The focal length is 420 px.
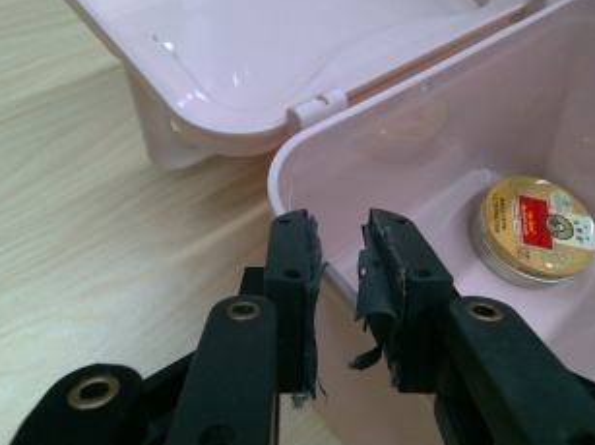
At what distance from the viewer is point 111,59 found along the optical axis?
1.078ft

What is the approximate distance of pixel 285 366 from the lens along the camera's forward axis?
0.080m

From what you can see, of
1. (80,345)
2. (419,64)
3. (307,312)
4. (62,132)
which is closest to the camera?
(307,312)

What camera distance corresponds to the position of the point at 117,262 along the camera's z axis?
0.779 feet

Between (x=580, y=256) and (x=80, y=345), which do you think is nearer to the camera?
(x=80, y=345)

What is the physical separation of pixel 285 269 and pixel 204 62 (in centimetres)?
15.5

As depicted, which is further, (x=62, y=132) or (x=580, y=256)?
(x=62, y=132)

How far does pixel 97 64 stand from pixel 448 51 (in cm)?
26.1

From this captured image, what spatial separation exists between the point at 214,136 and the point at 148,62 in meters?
0.059

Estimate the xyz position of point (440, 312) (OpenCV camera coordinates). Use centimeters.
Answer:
(2.6, 1.6, 7.5)

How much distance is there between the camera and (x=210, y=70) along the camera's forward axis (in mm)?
200

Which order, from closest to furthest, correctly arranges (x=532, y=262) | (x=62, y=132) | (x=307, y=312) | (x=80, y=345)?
1. (x=307, y=312)
2. (x=80, y=345)
3. (x=532, y=262)
4. (x=62, y=132)

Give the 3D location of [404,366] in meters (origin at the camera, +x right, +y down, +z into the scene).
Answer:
(0.020, 0.028, 0.080)

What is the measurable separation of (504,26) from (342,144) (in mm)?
136

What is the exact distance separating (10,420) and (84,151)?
0.533 ft

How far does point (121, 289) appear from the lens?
22.9 centimetres

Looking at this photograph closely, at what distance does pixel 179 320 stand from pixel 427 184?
0.169 metres

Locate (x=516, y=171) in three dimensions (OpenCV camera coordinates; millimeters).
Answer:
(151, -35, 288)

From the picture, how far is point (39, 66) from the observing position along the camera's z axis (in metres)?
0.316

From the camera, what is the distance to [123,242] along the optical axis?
24.4cm

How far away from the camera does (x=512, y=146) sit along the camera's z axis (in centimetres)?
27.5

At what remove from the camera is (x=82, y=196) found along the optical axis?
259mm

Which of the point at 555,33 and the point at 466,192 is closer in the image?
the point at 555,33
